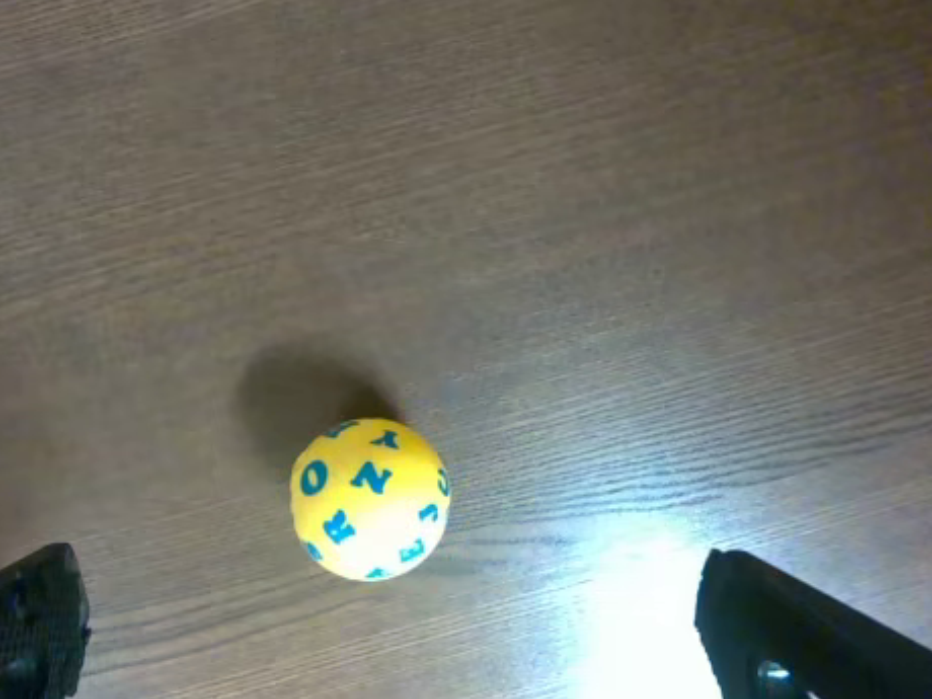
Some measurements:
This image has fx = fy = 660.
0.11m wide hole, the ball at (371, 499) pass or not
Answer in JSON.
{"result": true}
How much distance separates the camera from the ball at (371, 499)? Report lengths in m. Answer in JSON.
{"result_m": 0.245}
